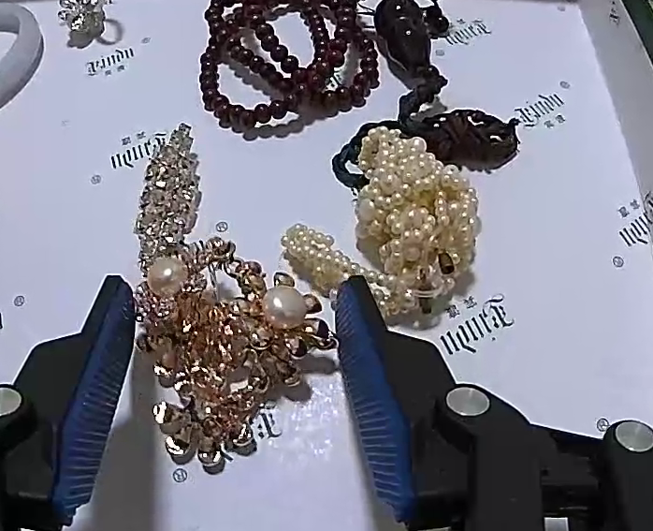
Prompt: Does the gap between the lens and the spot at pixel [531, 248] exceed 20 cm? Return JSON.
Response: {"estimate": false}

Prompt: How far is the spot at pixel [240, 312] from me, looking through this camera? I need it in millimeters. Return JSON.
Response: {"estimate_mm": 127}

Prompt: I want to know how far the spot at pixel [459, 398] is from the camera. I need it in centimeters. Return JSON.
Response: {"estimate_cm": 8.3}

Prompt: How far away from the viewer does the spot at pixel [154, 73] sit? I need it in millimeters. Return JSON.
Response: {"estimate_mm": 183}

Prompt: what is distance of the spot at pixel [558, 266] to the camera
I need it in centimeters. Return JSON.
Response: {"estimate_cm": 14.2}

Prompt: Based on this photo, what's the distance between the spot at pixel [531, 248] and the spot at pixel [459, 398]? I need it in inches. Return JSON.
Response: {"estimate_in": 2.9}

